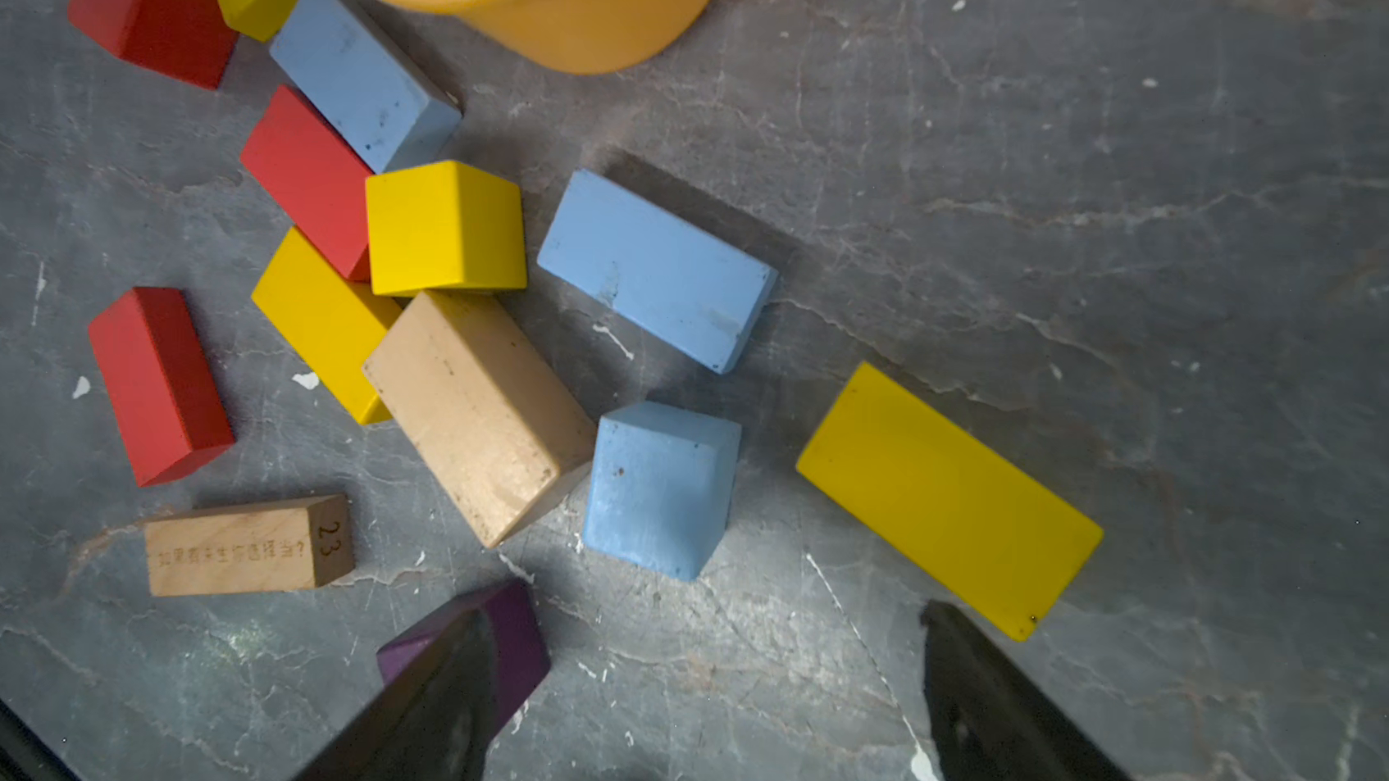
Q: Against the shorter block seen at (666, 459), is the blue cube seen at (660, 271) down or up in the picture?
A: up
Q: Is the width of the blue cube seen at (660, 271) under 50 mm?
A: yes
